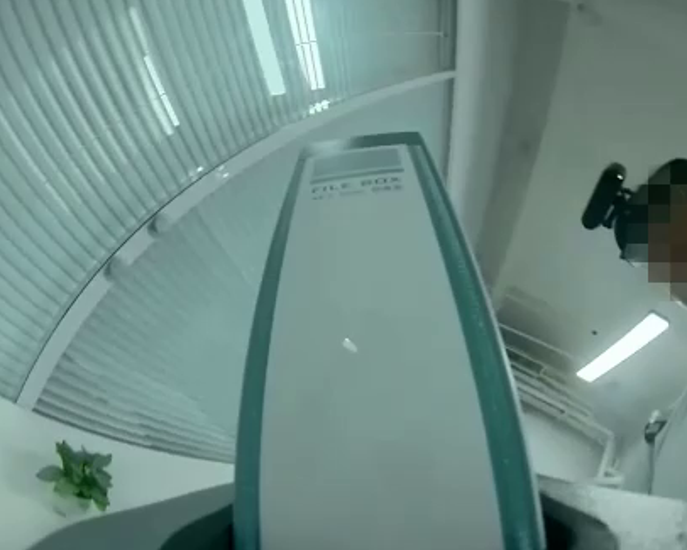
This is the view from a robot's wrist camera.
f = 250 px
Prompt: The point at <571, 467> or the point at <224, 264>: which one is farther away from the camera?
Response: point at <571, 467>

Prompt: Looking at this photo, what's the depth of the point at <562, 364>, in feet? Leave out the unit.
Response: 7.8

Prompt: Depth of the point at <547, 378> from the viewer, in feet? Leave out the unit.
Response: 8.0

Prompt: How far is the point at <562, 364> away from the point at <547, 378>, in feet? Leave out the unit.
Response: 0.9

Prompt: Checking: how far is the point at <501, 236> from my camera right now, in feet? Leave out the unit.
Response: 7.3

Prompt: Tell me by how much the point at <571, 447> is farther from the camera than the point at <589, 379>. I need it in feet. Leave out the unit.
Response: 1.0

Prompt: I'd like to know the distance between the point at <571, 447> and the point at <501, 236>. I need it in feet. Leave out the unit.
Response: 9.5

